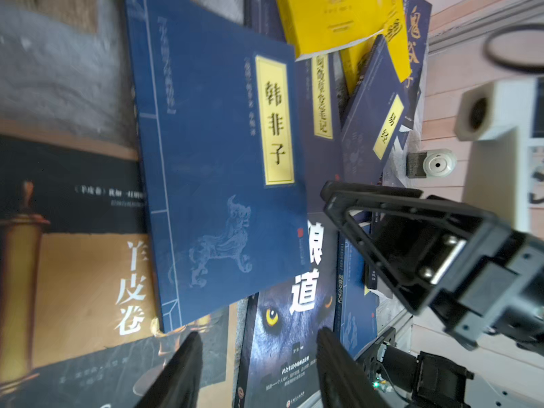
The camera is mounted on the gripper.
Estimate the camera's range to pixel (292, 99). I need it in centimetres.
Looks like 20.2 centimetres.

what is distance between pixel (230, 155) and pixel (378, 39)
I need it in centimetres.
It comes to 28.3 centimetres.

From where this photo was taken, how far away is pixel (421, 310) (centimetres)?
About 14.7 centimetres.

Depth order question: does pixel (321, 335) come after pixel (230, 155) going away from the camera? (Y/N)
N

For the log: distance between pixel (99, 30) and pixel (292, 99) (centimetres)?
The distance is about 13.8 centimetres.

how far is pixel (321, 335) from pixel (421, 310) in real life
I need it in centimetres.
Roughly 9.4 centimetres in a straight line.

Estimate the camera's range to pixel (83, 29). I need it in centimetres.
The depth is 11.5 centimetres.

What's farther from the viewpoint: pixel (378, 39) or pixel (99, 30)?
Pixel (378, 39) is further.

